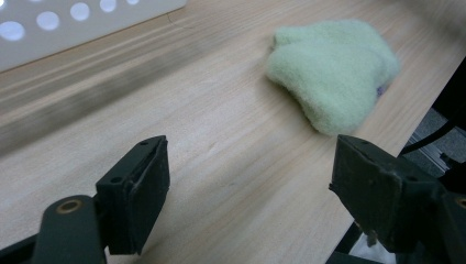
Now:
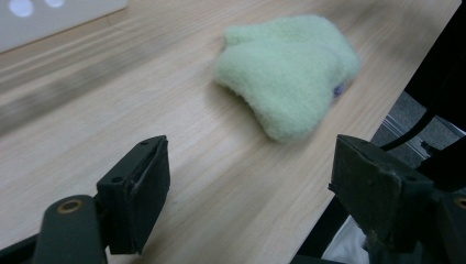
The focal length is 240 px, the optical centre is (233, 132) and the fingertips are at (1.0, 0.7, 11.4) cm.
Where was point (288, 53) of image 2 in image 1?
[336, 53]
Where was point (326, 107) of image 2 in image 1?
[372, 105]
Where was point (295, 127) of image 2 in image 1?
[344, 121]
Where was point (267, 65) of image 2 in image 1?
[318, 63]
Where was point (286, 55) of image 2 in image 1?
[334, 55]
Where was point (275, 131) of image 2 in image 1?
[325, 124]
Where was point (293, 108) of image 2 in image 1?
[343, 104]
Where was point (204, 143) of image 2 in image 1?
[257, 133]
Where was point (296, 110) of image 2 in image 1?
[345, 106]
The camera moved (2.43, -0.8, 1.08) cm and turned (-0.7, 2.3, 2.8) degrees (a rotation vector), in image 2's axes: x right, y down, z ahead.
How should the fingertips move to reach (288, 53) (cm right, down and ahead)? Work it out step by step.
Match in image 1: (336, 53)
Lens distortion: small
Without the rotation = (336, 53) rotated by (0.7, -2.3, -2.8) degrees = (321, 46)
Shift in x = 321 - 288 = 33 px
Pixels from centre = 321 - 233 = 88 px
Depth = (focal length · move right - pixels from centre · move ahead) / shift = (240 · 2.43 - 88 · 1.08) / 33 = (583.2 - 95.04) / 33 = 488.16 / 33 = 14.8 cm
Right of the camera = (x - centre x) · depth / focal length = (288 - 233) · 14.8 / 240 = 3.4 cm
Down from the camera = (y - centre y) · depth / focal length = (53 - 132) · 14.8 / 240 = -4.9 cm
Offset = (right, down, depth) - fingertips = (3.4, -4.9, 14.8) - (1.0, 0.7, 11.4) = (2.4, -5.6, 3.4) cm
Between the fingers? no
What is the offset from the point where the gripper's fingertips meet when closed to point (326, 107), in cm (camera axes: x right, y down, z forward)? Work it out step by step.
Match in image 1: (372, 105)
Lens distortion: small
Without the rotation = (372, 105) rotated by (0.7, -2.3, -2.8) degrees = (358, 96)
Shift in x = 358 - 326 = 32 px
Pixels from centre = 358 - 233 = 125 px
Depth = (focal length · move right - pixels from centre · move ahead) / shift = (240 · 2.43 - 125 · 1.08) / 32 = (583.2 - 135) / 32 = 448.2 / 32 = 14.0 cm
Right of the camera = (x - centre x) · depth / focal length = (326 - 233) · 14.0 / 240 = 5.4 cm
Down from the camera = (y - centre y) · depth / focal length = (107 - 132) · 14.0 / 240 = -1.5 cm
Offset = (right, down, depth) - fingertips = (5.4, -1.5, 14.0) - (1.0, 0.7, 11.4) = (4.4, -2.2, 2.6) cm
Between the fingers? no
